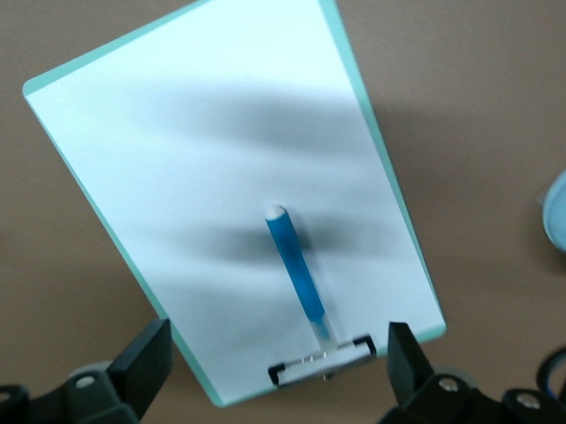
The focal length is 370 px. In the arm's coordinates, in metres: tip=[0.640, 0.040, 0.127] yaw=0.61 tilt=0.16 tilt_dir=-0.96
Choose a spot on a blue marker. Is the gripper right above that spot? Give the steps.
Blue marker: pixel (278, 219)
Spot straight below the gripper: (290, 235)
Offset right in the image ≈ -0.009 m
Offset up in the image ≈ 0.013 m
Image right, in the arm's axes = (cos(yaw), sin(yaw)) = (cos(0.61), sin(0.61)) = (0.820, 0.573)
Image up, in the arm's axes = (-sin(yaw), cos(yaw)) = (-0.573, 0.820)
Move = offset right * image right + offset up * image up = -0.009 * (0.820, 0.573) + 0.013 * (-0.573, 0.820) = (-0.015, 0.006) m
Target = tip + move = (0.640, 0.040) + (-0.015, 0.006) = (0.625, 0.046) m
Distance to move = sqrt((-0.015)^2 + 0.006^2) = 0.016 m
Lined up (within 0.02 m)? 0.016 < 0.02, so yes
